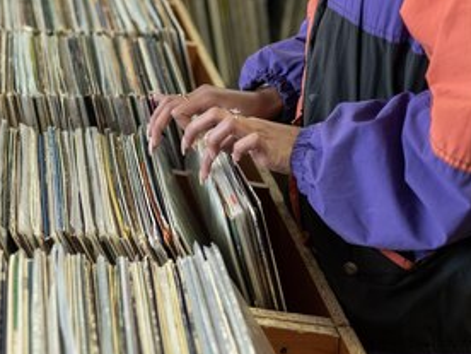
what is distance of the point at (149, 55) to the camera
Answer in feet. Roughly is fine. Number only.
11
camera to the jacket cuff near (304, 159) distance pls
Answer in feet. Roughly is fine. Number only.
8
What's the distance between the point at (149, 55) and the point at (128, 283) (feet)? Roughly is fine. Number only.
4
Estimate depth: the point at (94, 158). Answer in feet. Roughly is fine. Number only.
9
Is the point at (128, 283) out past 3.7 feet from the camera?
Yep.
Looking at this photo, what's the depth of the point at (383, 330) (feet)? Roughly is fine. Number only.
9
